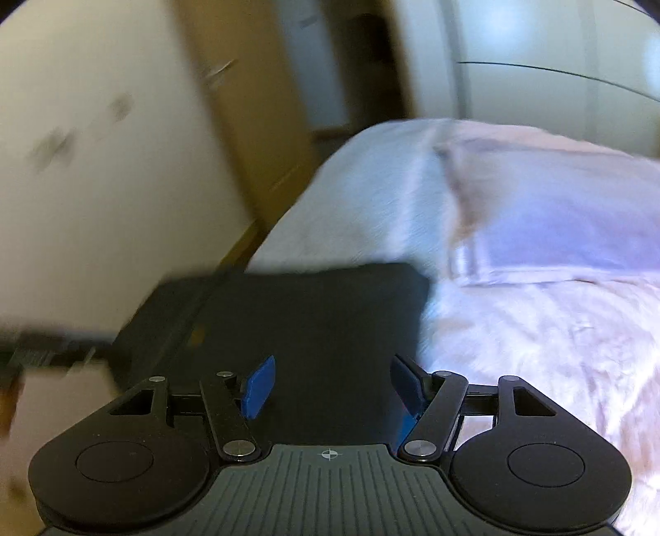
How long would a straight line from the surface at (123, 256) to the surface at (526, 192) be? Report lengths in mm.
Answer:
I'd say 1255 millimeters.
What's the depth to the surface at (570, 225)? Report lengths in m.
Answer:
It's 0.341 meters away.
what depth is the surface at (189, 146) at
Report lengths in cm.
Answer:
I'd estimate 113.9 centimeters.
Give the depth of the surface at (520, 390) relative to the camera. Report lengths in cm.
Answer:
Close to 7.2 centimeters.
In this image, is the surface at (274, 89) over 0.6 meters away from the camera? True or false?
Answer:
true
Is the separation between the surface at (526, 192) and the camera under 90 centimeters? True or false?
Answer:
true
